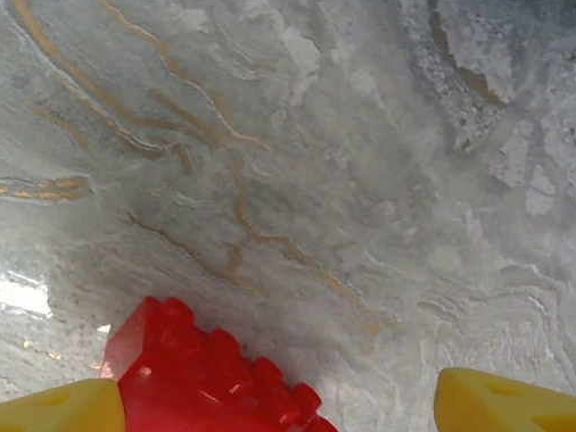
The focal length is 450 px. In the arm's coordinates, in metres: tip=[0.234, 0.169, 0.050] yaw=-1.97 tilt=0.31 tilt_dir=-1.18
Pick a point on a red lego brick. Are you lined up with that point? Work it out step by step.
Red lego brick: at (213, 406)
Spot straight below the gripper: (245, 318)
Offset right in the image ≈ -0.013 m
Offset up in the image ≈ -0.006 m
Image right, in the arm's axes = (cos(yaw), sin(yaw)) = (cos(-1.97), sin(-1.97)) = (-0.389, -0.921)
Image up, in the arm's axes = (-sin(yaw), cos(yaw)) = (0.921, -0.389)
Move = offset right · image right + offset up · image up = -0.013 · (-0.389, -0.921) + (-0.006) · (0.921, -0.389) = (0.000, 0.014) m
New position = tip + move = (0.234, 0.169) + (0.000, 0.014) = (0.234, 0.183) m
Distance to move = √(0.000² + 0.014²) = 0.014 m
Lined up (within 0.02 m)? 0.014 < 0.02, so yes
